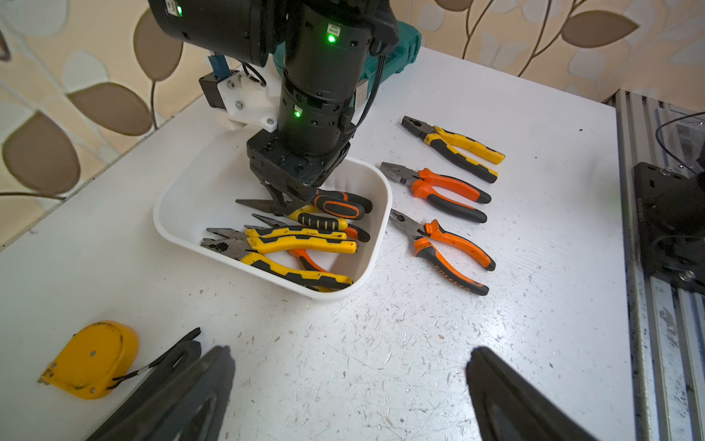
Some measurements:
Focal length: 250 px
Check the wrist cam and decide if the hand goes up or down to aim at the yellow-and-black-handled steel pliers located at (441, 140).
up

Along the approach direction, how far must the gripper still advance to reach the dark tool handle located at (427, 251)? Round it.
19 centimeters

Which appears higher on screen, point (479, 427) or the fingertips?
the fingertips

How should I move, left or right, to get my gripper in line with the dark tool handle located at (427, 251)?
right

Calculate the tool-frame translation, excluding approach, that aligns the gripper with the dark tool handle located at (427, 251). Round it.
right: 9 centimeters, then down: 8 centimeters

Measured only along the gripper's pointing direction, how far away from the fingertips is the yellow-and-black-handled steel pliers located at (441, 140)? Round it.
34 centimeters

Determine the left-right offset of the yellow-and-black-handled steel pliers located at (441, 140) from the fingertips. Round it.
right: 14 centimeters

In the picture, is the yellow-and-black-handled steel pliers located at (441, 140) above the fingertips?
yes

